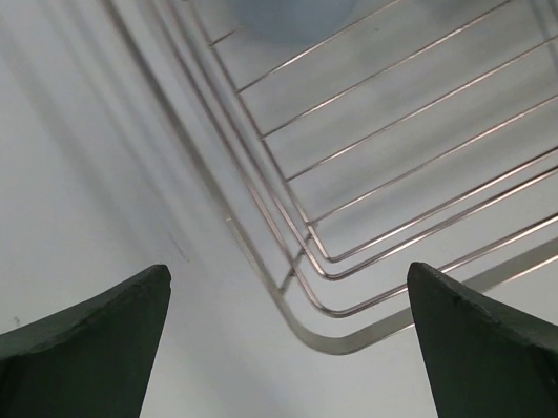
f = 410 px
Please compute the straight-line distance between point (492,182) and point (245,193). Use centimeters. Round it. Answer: approximately 16 cm
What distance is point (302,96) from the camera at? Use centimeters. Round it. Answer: approximately 26 cm
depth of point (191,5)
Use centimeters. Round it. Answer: approximately 25 cm
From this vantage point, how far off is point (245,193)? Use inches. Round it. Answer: approximately 11 in
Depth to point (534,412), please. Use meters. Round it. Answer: approximately 0.07 m
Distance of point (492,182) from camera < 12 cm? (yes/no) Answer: no
